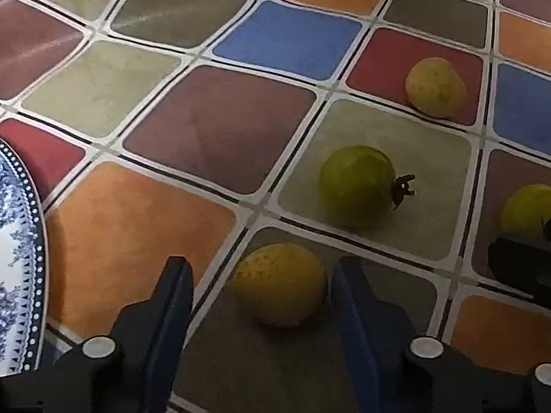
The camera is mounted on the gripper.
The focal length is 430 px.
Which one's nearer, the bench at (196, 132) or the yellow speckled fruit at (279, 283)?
The yellow speckled fruit is closer to the camera.

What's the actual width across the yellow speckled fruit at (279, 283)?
Maybe 2.7 cm.

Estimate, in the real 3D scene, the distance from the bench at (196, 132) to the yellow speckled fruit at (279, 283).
Estimated: 8.9 cm.

